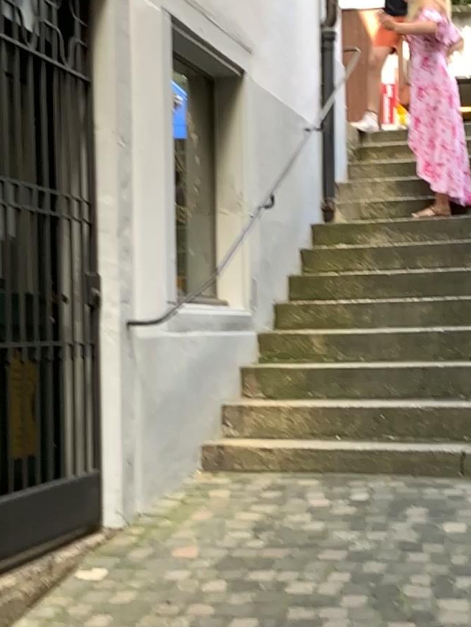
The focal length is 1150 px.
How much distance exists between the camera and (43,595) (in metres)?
3.84

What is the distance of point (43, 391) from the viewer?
4071mm

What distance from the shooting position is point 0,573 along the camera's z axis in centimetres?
373

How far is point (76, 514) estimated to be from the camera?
4255mm

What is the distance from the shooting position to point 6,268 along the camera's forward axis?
3946mm

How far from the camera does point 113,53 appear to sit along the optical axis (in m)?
4.52

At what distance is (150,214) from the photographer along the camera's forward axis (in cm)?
487
